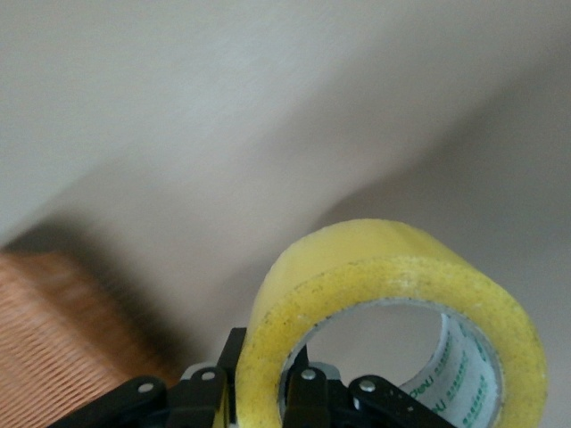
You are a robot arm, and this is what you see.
Input: The point at 103,122 is how far from the camera?
Output: about 9.0 in
Input: At which pixel can you see the tape, and how far away, in inches?
Output: 393,313, 10.1 in
